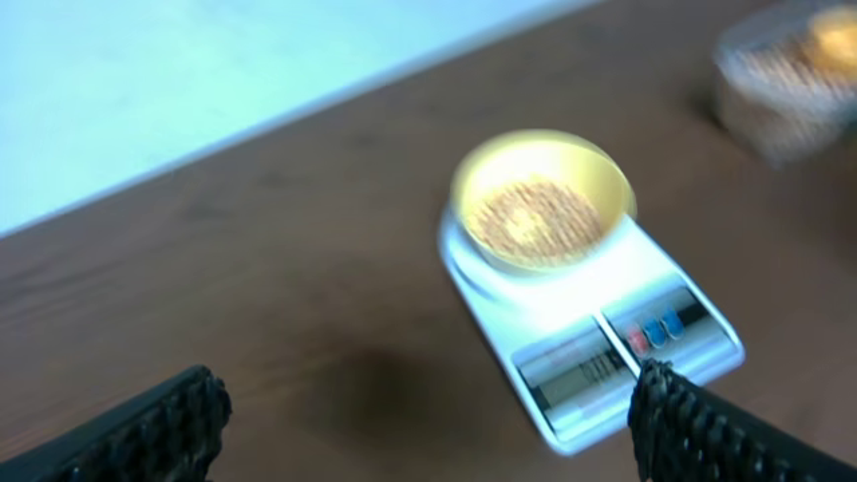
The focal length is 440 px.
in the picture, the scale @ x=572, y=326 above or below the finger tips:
above
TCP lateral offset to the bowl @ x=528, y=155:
3.0 inches right
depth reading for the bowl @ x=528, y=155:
13.5 inches
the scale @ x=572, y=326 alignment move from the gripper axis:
3.9 inches right, 4.5 inches down
